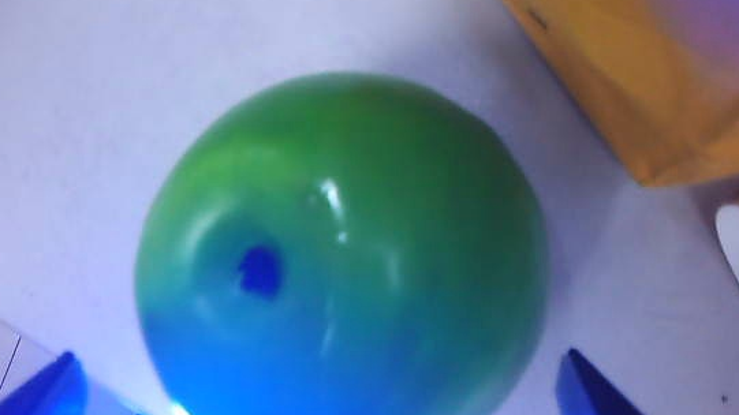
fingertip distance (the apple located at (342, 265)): 0.015 metres.
